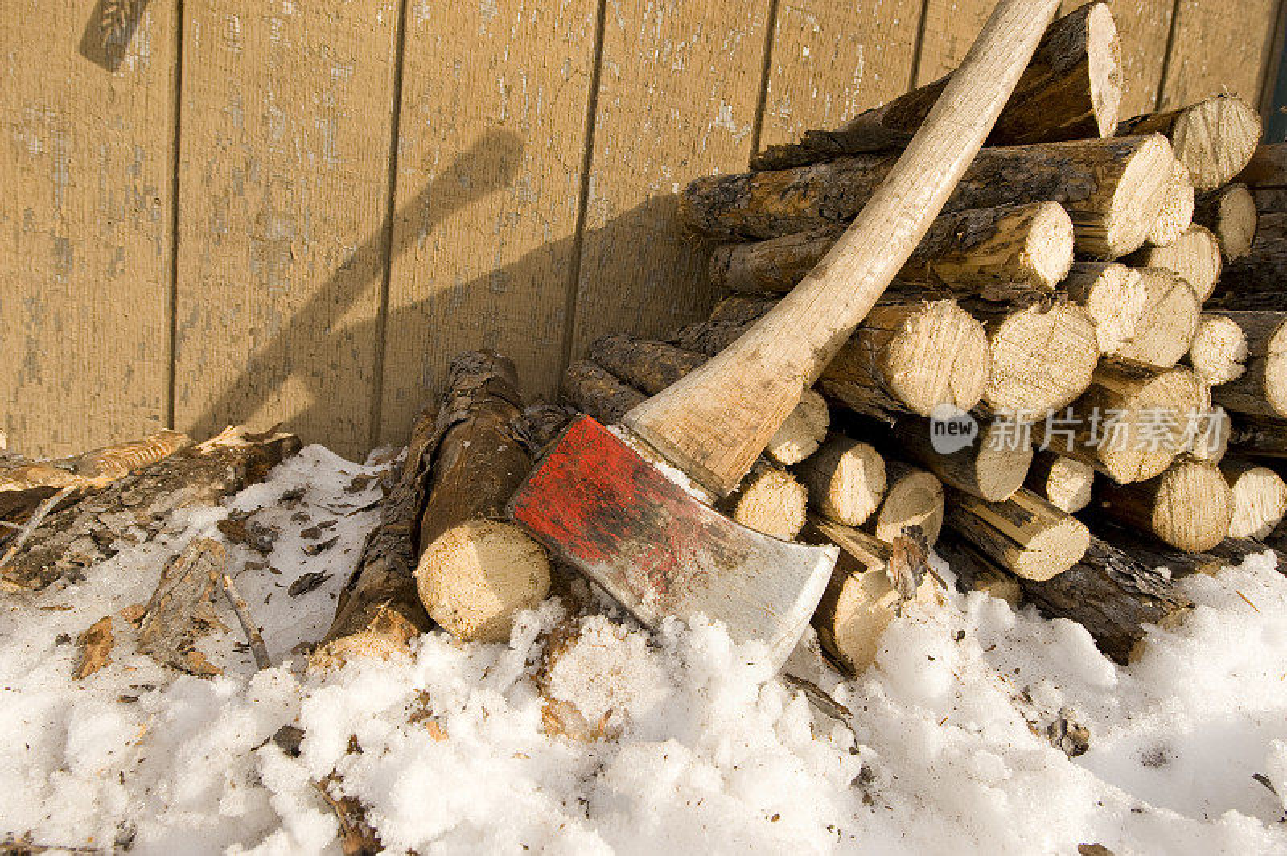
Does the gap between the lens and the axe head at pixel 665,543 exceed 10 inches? Yes.
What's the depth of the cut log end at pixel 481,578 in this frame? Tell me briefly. The camera is 19.8 inches from the cut log end at pixel 481,578.
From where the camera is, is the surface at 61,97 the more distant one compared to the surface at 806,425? Yes.
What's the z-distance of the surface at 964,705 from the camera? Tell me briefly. I'd estimate 21.1 inches.
